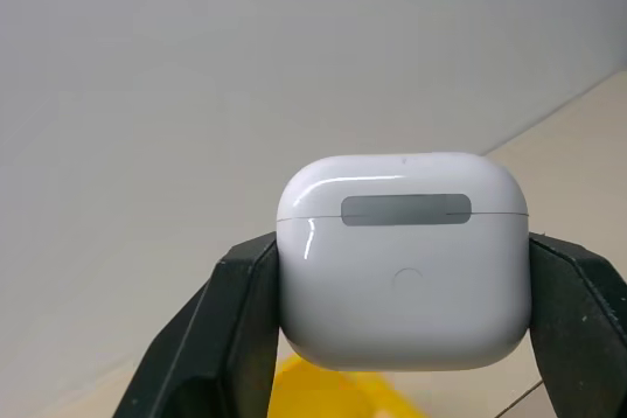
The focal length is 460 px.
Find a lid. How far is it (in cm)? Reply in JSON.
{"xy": [441, 183], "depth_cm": 8.7}
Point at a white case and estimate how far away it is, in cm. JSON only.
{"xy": [402, 248], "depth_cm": 8.7}
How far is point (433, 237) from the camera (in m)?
0.087
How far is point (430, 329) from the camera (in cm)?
8.5
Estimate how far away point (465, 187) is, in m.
0.087
